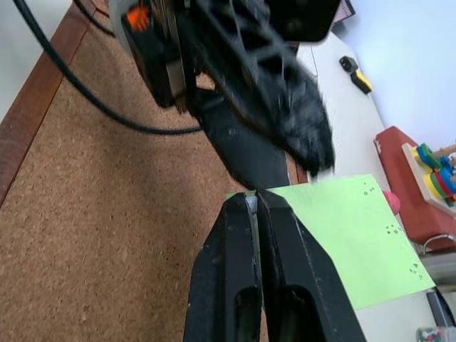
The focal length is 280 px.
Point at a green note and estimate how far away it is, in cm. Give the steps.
Pixel: (347, 214)
Edge pixels: (321, 182), (400, 295)
Size in pixels = √((400 − 321)² + (295 − 182)²) = 138 px
True size ≈ 5.1 cm
Distance = focal length × true size / size in pixels = 280 × 5.1 / 138 = 10.3 cm
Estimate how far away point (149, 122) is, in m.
0.231
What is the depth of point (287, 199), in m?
0.107
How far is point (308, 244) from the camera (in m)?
0.069
